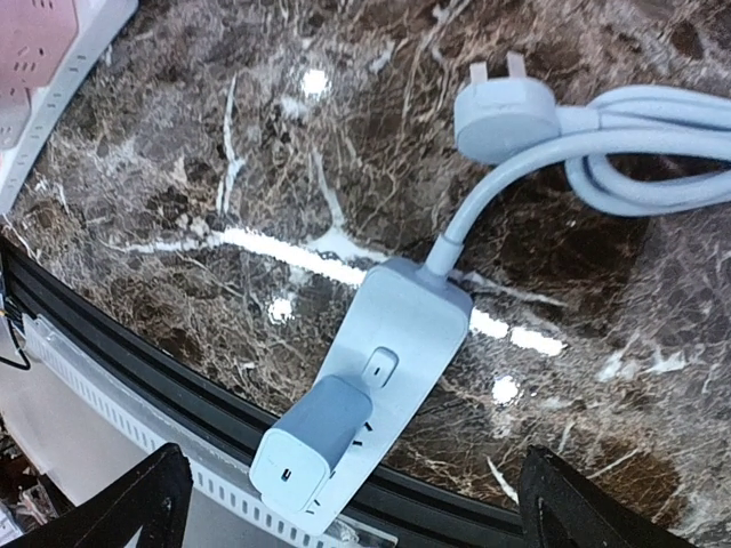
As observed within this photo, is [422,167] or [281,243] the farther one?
[281,243]

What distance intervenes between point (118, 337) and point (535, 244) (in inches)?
11.48

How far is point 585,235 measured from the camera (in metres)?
0.14

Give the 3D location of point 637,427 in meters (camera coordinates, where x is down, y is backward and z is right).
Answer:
(0.072, -0.141, 0.133)

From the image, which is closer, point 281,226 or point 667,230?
point 667,230

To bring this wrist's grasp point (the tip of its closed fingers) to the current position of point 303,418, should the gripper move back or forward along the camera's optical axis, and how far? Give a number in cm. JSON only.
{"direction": "forward", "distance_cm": 3.8}

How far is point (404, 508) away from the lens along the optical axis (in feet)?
0.66

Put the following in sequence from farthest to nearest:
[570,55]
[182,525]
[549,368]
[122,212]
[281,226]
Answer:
[122,212], [281,226], [549,368], [570,55], [182,525]

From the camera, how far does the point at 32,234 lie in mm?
298

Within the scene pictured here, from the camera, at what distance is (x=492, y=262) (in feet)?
0.50

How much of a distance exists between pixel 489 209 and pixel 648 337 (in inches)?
3.52

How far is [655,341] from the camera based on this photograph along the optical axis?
0.431 ft

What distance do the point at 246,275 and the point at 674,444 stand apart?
238 millimetres

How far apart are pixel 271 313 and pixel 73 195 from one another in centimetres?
20.4

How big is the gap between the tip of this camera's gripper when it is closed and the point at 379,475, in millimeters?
126

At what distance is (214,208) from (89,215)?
0.13 m

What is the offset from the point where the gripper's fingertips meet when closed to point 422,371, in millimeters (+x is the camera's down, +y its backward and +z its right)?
(-15, -52, 25)

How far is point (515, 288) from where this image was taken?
0.15m

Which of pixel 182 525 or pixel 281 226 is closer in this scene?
pixel 182 525

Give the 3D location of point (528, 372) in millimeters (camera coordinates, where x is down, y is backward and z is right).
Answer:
(43, -157, 76)

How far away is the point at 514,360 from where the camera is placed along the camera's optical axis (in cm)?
15.8

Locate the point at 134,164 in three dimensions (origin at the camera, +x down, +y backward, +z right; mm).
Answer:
(-70, -214, -140)

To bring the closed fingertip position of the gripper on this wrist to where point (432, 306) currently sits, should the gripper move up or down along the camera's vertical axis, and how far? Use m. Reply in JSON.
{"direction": "up", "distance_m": 0.041}

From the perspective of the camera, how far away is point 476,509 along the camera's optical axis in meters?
0.18

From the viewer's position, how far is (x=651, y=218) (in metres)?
0.12

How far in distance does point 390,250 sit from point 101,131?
0.718 ft

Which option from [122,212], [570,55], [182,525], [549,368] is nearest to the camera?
[182,525]
